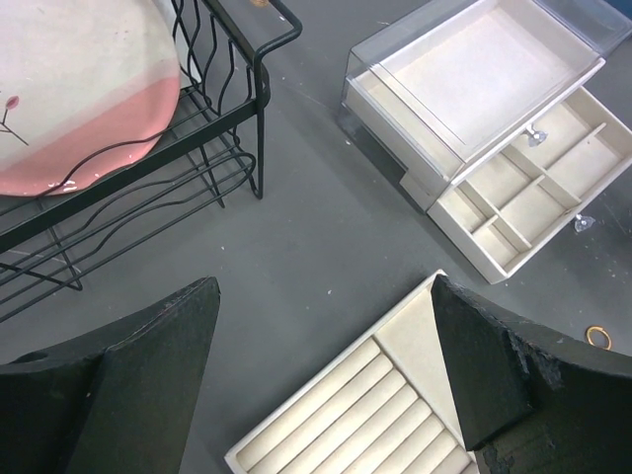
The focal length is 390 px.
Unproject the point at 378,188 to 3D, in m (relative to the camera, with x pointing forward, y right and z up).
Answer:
(0.389, 0.058, 0.050)

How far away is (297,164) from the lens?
0.393 m

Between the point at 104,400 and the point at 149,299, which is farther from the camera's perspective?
the point at 149,299

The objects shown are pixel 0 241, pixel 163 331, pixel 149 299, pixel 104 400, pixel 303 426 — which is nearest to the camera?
pixel 104 400

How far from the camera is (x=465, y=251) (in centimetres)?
36.5

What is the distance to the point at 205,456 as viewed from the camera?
298 mm

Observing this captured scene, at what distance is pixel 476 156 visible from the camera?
1.115 ft

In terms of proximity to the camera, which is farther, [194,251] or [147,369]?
[194,251]

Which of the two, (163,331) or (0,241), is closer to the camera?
(163,331)

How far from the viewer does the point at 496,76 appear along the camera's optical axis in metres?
0.386

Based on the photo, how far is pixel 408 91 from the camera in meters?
0.349

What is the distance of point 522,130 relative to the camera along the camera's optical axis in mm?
361

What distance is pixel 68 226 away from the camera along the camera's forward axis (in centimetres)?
34.6

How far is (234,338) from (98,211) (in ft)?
0.536

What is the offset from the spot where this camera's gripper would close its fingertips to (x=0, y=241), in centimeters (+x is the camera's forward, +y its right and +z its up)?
(5.0, -16.9, 1.7)

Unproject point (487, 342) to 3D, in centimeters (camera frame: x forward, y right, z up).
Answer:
(9.9, 4.3, -2.7)

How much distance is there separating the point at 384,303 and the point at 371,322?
2.1 centimetres

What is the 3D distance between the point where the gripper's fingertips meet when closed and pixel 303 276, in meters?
0.206

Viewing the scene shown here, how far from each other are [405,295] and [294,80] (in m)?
0.263

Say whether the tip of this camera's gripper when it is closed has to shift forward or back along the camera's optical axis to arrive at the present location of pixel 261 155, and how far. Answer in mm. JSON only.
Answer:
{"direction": "forward", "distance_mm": 145}

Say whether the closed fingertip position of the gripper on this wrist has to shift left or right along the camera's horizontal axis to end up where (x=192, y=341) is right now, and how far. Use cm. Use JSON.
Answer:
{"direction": "left", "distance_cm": 4.2}

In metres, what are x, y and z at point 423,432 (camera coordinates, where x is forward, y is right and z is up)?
(0.304, 0.081, -0.154)

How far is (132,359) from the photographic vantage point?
0.281 ft

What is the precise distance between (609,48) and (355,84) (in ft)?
0.866

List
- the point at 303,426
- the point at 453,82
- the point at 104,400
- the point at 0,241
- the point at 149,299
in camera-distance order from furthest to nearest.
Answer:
the point at 453,82 > the point at 149,299 > the point at 303,426 > the point at 0,241 > the point at 104,400

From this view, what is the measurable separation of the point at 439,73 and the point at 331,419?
0.332 meters

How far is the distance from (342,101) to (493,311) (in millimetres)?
313
